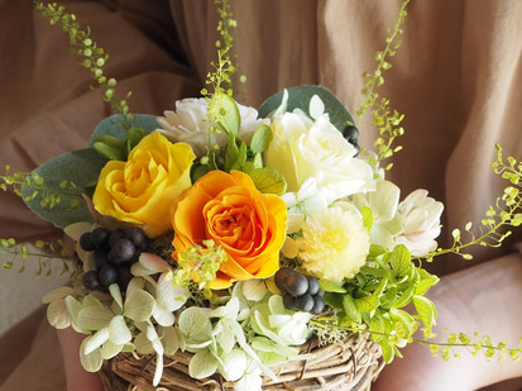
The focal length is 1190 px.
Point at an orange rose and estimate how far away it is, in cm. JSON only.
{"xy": [231, 224], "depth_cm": 41.3}
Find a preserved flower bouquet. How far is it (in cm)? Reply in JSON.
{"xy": [240, 266], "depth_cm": 41.3}
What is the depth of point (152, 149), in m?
0.435
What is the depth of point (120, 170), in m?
0.438
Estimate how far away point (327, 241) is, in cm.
41.9
